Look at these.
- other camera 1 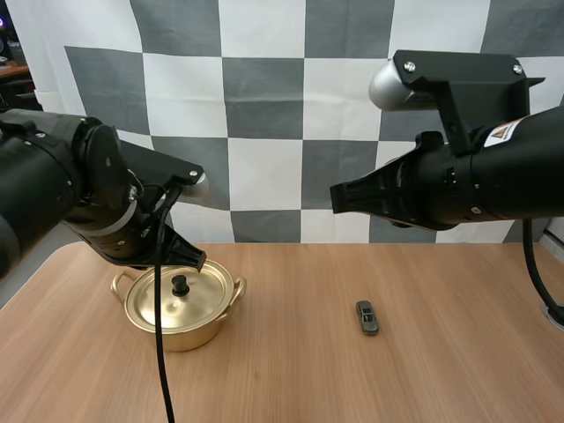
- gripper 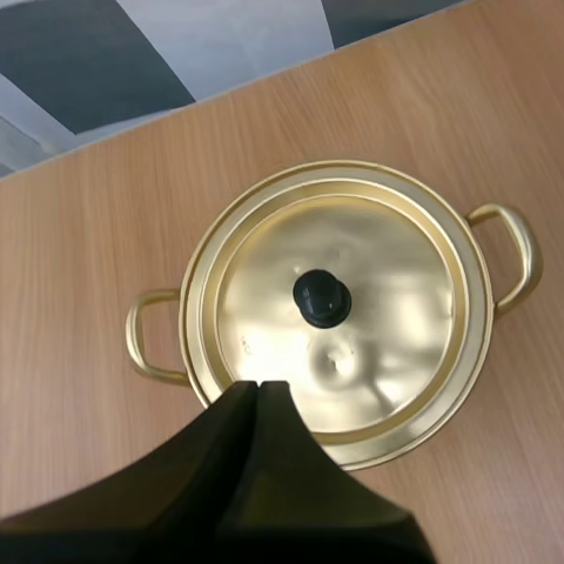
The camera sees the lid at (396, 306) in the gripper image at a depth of 24 cm.
